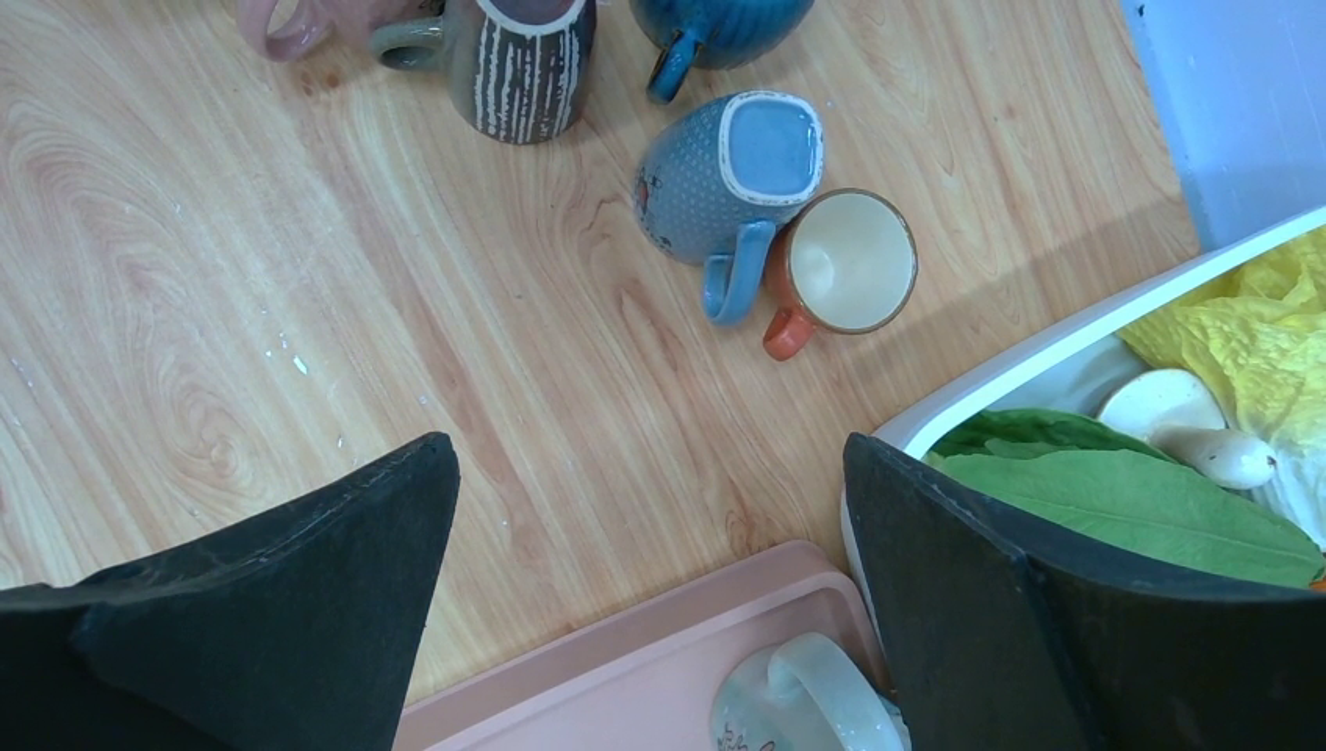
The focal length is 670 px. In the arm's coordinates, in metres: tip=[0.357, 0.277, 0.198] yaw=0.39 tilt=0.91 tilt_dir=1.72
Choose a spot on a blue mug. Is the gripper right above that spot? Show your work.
Blue mug: pixel (729, 172)
Where the gripper would land: (541, 410)
Gap right in the image ~ 0.060 m
Gap up in the image ~ 0.091 m
Image right, in the arm's axes = (cos(yaw), sin(yaw)) = (cos(0.39), sin(0.39)) = (0.925, 0.380)
Image up, in the arm's axes = (-sin(yaw), cos(yaw)) = (-0.380, 0.925)
Move = gap right * image right + gap up * image up = 0.060 * (0.925, 0.380) + 0.091 * (-0.380, 0.925) = (0.021, 0.107) m
Target = tip + move = (0.357, 0.277) + (0.021, 0.107) = (0.378, 0.384) m
Distance to move = sqrt(0.021**2 + 0.107**2) = 0.109 m
Lined up (within 0.02 m)? 0.109 >= 0.02, so no
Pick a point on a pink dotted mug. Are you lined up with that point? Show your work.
Pink dotted mug: pixel (291, 35)
Where the gripper would land: (541, 410)
Gap right in the image ~ -0.104 m
Gap up in the image ~ 0.162 m
Image right, in the arm's axes = (cos(yaw), sin(yaw)) = (cos(0.39), sin(0.39)) = (0.925, 0.380)
Image up, in the arm's axes = (-sin(yaw), cos(yaw)) = (-0.380, 0.925)
Move = gap right * image right + gap up * image up = -0.104 * (0.925, 0.380) + 0.162 * (-0.380, 0.925) = (-0.158, 0.110) m
Target = tip + move = (0.357, 0.277) + (-0.158, 0.110) = (0.199, 0.387) m
Distance to move = sqrt((-0.158)**2 + 0.110**2) = 0.193 m
Lined up (within 0.02 m)? 0.193 >= 0.02, so no
